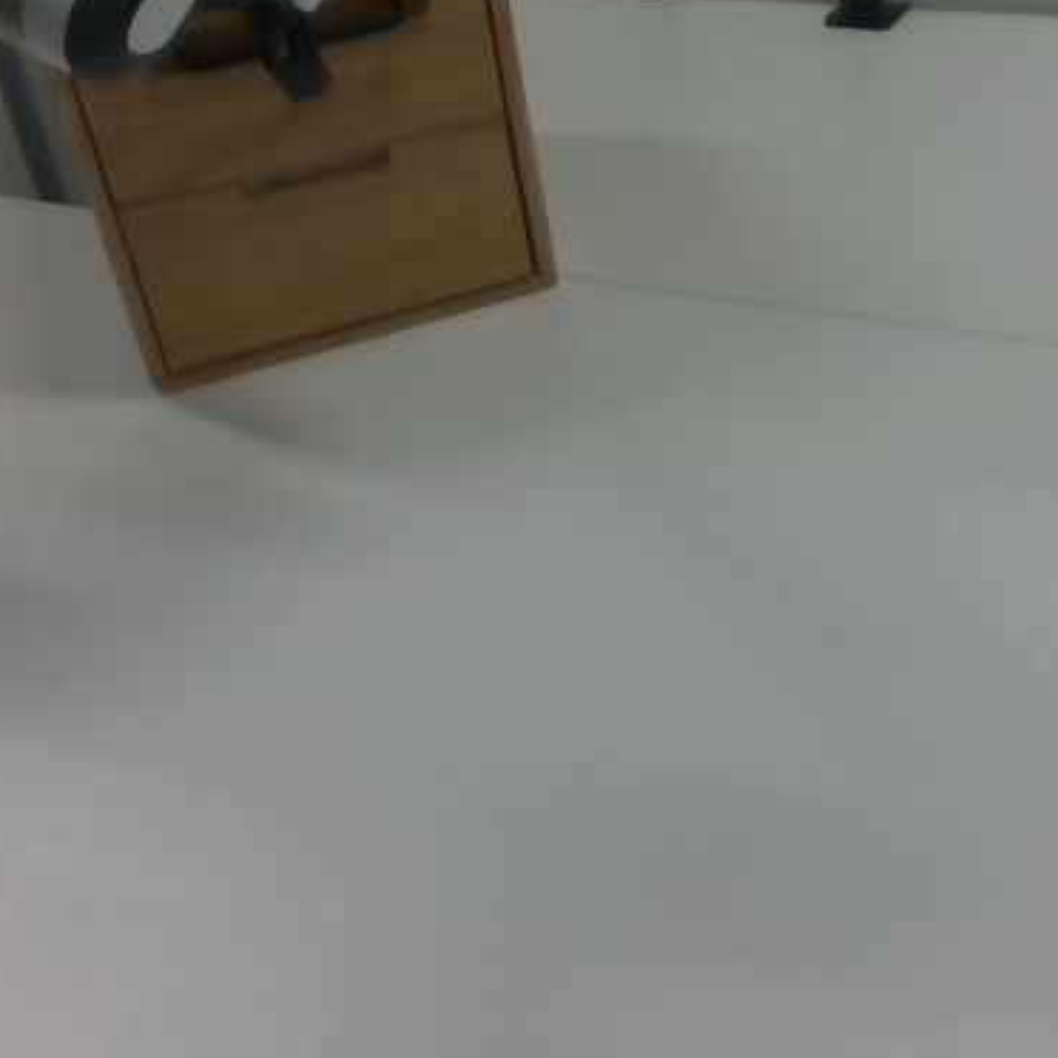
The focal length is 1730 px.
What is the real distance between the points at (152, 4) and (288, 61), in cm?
19.2
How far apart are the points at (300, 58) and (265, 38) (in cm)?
4.6
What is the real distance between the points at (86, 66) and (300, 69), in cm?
21.2
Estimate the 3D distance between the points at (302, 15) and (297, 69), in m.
0.040
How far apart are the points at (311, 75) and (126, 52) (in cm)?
21.5
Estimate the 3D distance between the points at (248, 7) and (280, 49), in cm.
3.2
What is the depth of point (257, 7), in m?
1.091
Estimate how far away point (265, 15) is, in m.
1.109
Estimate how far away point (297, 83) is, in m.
1.146
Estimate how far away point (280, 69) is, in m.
1.113
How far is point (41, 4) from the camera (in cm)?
89.6
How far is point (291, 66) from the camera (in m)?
1.114
